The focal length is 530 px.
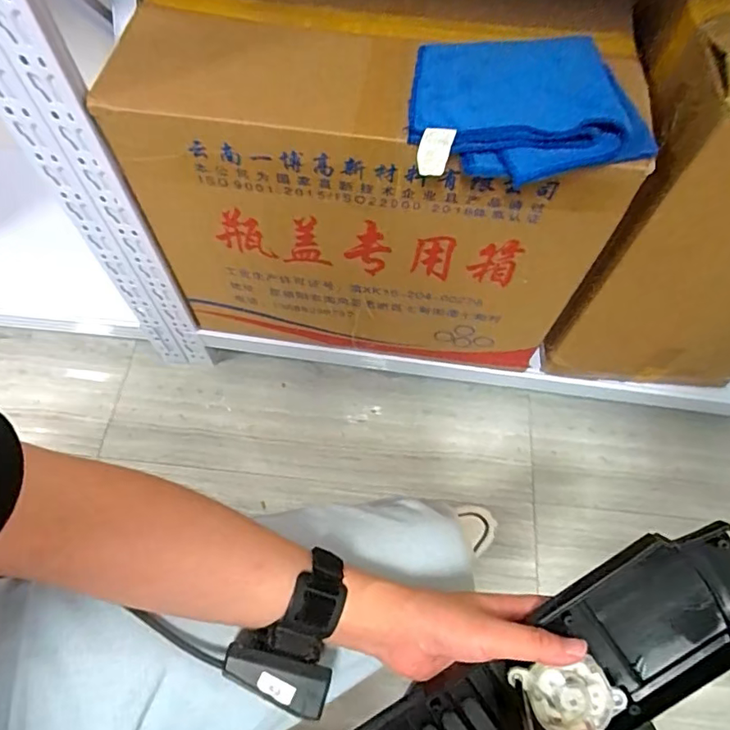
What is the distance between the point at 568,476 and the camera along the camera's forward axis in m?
1.008

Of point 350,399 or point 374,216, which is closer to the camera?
point 374,216

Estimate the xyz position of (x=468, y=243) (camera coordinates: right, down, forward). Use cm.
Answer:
(12.7, -14.9, 65.1)

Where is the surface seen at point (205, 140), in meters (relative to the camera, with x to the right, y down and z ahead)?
(-0.170, -0.239, 0.566)

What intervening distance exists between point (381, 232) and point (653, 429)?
74.5 centimetres

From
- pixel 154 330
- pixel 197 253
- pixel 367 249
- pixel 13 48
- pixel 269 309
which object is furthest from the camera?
pixel 154 330

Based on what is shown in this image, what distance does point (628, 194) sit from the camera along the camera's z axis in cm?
55.9

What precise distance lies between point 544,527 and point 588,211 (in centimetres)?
59.5

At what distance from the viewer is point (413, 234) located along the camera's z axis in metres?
0.649

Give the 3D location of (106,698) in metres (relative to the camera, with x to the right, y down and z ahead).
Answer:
(-0.167, 0.215, 0.343)

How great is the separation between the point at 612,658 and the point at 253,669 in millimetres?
249

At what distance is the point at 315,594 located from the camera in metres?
0.348

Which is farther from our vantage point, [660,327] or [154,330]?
[154,330]

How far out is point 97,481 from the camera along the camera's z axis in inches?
12.54

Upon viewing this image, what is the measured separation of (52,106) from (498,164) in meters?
0.466

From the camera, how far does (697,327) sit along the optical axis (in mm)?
771

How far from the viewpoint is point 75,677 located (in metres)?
0.342

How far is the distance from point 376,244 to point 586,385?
522 mm

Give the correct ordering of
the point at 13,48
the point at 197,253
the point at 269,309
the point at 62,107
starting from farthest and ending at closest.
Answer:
the point at 269,309, the point at 197,253, the point at 62,107, the point at 13,48

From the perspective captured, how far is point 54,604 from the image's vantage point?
0.360 m

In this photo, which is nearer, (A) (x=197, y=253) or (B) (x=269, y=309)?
(A) (x=197, y=253)

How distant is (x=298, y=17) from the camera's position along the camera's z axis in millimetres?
630

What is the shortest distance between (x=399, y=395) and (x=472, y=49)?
0.627m
